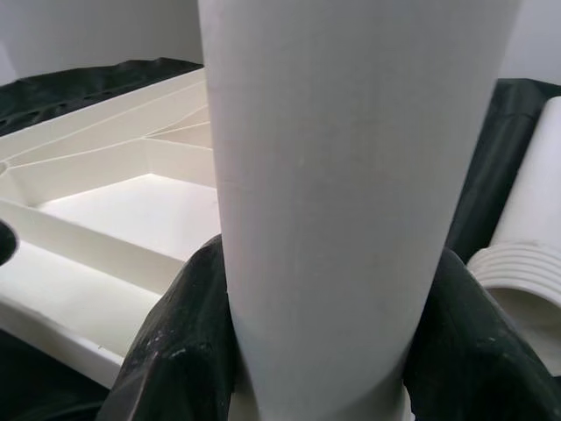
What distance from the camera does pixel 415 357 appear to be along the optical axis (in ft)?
0.208

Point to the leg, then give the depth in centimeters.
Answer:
(341, 176), 4.9 centimeters

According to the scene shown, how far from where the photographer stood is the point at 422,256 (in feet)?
0.181

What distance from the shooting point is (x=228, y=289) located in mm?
64

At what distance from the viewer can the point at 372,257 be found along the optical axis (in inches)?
2.05

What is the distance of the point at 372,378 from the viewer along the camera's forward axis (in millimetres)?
62

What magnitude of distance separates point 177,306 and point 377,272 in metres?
0.034

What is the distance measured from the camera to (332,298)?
54mm

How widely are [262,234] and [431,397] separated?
41 millimetres

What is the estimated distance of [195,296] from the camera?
6.1cm

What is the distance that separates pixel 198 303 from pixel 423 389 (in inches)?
1.65

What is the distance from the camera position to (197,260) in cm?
6.8

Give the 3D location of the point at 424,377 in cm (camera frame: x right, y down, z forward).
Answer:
(2.5, 3.0, 6.1)

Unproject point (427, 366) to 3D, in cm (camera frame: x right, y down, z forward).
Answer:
(2.5, 2.8, 6.1)

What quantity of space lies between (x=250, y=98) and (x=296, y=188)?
0.014 meters
